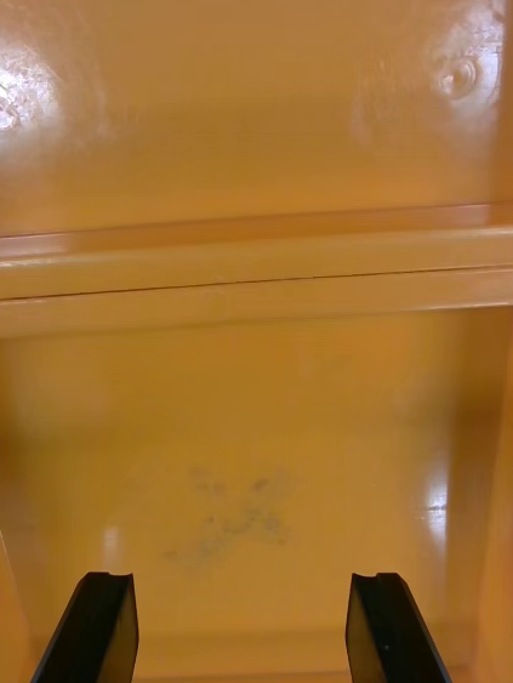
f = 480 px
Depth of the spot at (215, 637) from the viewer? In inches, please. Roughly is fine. About 12 in
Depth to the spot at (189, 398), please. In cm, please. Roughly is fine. About 26 cm
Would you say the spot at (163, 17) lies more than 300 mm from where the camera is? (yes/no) No
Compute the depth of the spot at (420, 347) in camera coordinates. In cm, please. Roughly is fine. About 26 cm
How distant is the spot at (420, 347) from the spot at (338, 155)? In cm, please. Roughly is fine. About 11 cm
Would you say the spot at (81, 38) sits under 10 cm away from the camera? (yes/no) No
